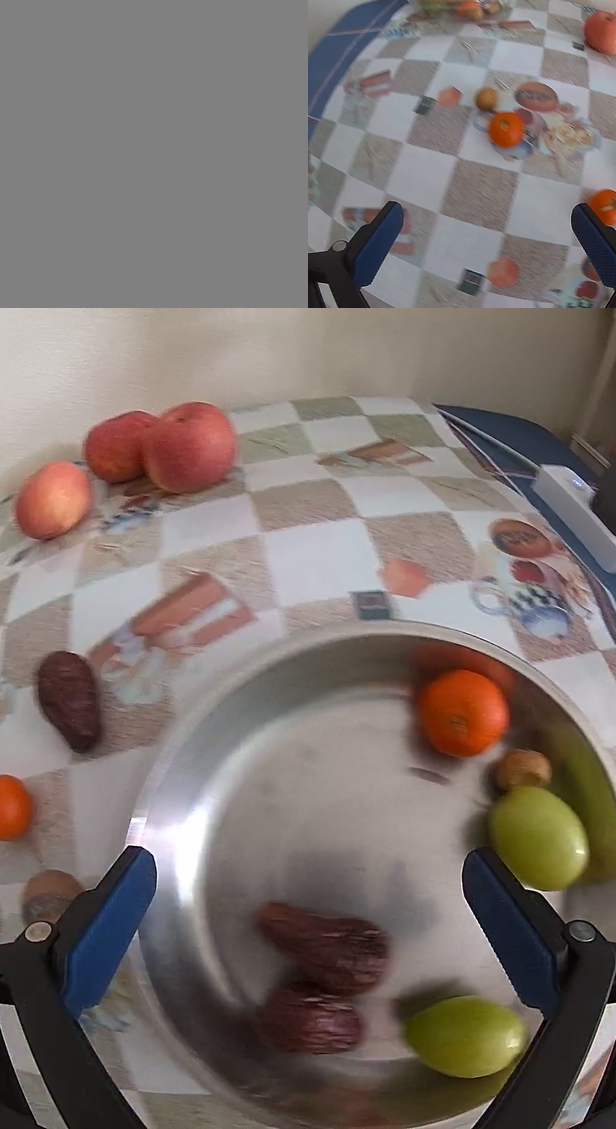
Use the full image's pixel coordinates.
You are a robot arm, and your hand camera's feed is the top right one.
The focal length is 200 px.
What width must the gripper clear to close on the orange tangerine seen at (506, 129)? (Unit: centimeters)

Approximately 3.8 cm

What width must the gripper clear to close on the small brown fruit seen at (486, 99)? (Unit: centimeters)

Approximately 2.5 cm

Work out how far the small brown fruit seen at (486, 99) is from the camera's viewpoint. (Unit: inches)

Approximately 8.4 in

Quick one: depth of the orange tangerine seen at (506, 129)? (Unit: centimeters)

Approximately 19.3 cm

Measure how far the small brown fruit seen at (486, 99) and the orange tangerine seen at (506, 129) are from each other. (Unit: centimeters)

Approximately 4.5 cm

